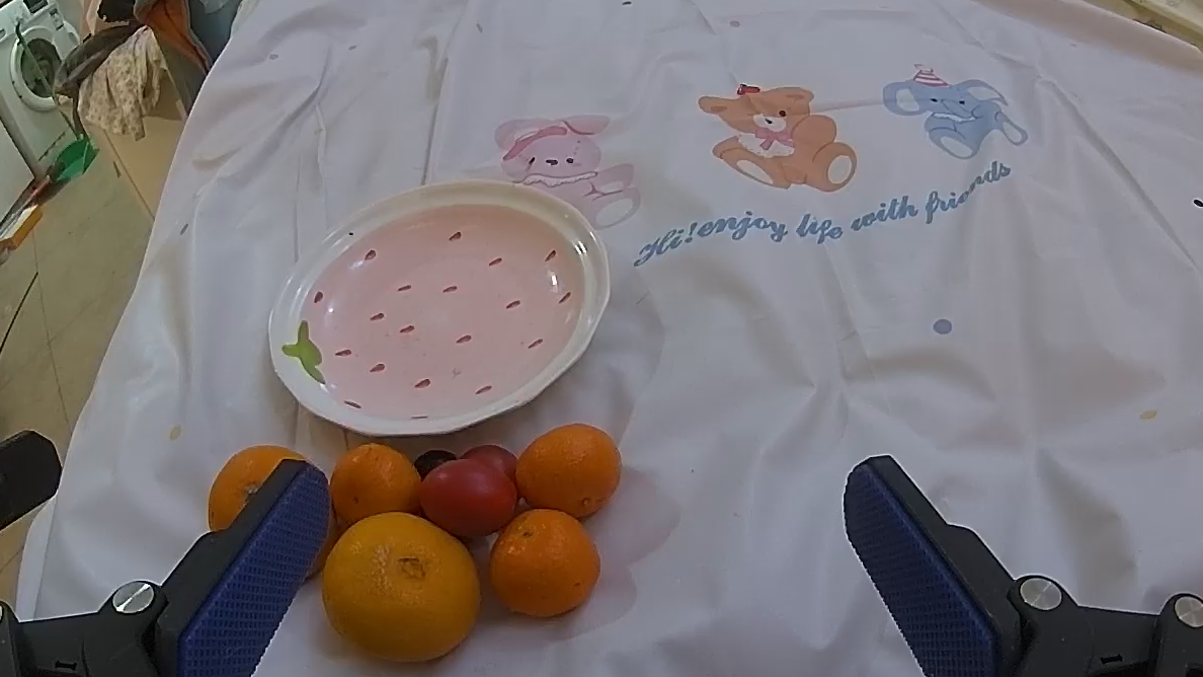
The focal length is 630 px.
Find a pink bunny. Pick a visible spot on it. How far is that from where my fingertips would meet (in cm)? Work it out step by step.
Where the fingertips would meet: pixel (594, 459), depth: about 12.9 cm
Pink bunny: pixel (549, 153), depth: about 45.9 cm
Forward = object depth - fingertip depth = 45.9 - 12.9 = 33.0 cm
Right of the fingertips: about -3.1 cm
Down from the fingertips: about -13.6 cm
Total distance = sqrt(forward^2 + right^2 + down^2) = sqrt(33.0^2 + (-3.1)^2 + (-13.6)^2) = 35.8 cm
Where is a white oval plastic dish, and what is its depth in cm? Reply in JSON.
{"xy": [448, 300], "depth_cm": 37.1}
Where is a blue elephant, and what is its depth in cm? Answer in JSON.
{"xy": [965, 113], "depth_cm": 42.5}
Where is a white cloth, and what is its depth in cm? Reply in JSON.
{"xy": [740, 638], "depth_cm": 19.1}
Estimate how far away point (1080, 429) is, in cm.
23.0
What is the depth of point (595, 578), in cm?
22.4
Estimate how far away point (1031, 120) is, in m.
0.397
